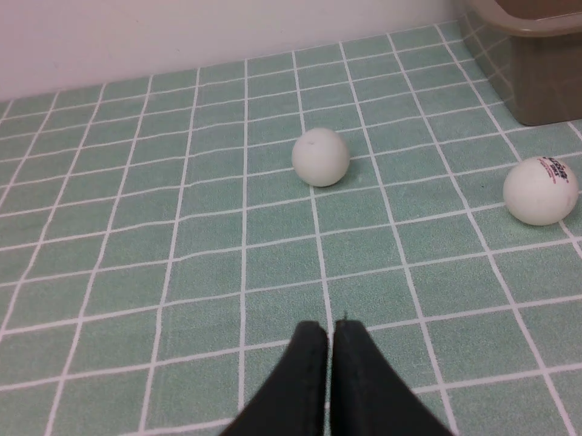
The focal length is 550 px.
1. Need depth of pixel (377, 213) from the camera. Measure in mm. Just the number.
353
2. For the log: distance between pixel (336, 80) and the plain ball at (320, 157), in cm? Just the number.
16.3
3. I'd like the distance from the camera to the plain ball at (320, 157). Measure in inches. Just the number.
14.4
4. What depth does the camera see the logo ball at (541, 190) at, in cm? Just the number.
30.2
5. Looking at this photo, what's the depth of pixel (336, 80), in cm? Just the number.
50.2
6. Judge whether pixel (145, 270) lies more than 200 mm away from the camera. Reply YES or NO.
YES
